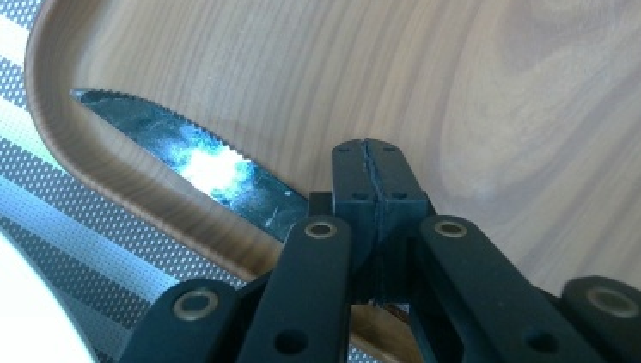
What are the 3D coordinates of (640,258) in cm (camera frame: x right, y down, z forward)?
(9.2, 2.2, 10.3)

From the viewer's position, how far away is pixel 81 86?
11.4 centimetres

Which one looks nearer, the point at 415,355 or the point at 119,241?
the point at 415,355

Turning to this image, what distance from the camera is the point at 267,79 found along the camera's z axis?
0.362 ft

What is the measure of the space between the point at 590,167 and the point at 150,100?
0.426 feet

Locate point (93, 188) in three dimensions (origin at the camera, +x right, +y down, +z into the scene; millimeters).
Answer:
(-62, 2, 104)

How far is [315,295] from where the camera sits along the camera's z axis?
2.28 inches

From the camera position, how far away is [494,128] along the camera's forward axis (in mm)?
105

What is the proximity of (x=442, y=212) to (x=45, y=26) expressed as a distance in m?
0.123

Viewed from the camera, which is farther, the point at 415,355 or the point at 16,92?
the point at 16,92

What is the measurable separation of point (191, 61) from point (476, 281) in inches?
3.83

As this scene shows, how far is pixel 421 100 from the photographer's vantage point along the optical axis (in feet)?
0.350

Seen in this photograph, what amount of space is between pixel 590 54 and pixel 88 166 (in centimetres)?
14.5

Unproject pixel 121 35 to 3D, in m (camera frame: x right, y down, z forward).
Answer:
(-0.059, -0.044, 0.114)

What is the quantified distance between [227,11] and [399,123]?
0.197ft

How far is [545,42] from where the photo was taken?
10.3 centimetres

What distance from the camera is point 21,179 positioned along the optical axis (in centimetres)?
12.1

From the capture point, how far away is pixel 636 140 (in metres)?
0.102

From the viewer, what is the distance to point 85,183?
0.105 metres

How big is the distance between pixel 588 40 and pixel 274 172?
98 mm
